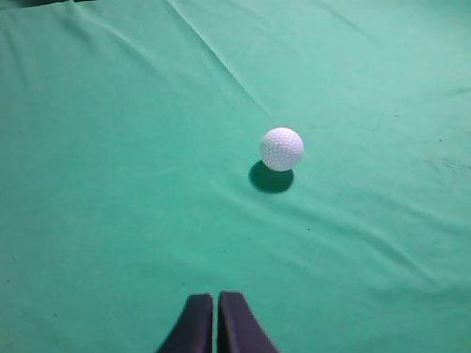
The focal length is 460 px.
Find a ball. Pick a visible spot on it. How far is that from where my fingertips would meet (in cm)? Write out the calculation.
Where the fingertips would meet: pixel (219, 328), depth ≈ 12.0 cm
Ball: pixel (281, 146), depth ≈ 40.6 cm
Ahead = object depth - fingertip depth = 40.6 - 12.0 = 28.6 cm
Right of the fingertips ≈ 6.1 cm
Down from the fingertips ≈ -8.6 cm
Total distance = √(ahead² + right² + down²) = √(28.6² + 6.1² + (-8.6)²) = 30.5 cm
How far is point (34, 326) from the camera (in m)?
0.310
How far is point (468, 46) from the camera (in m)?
0.642
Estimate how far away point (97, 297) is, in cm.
32.8
